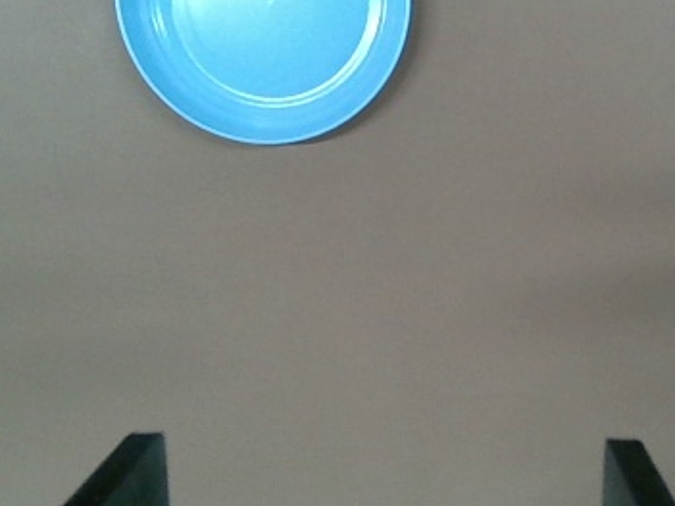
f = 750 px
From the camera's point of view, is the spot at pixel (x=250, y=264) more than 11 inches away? yes
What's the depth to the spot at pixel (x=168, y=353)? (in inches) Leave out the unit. 23.6
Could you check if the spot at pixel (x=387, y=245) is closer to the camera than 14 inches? no
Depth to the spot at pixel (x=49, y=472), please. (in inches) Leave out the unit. 25.2
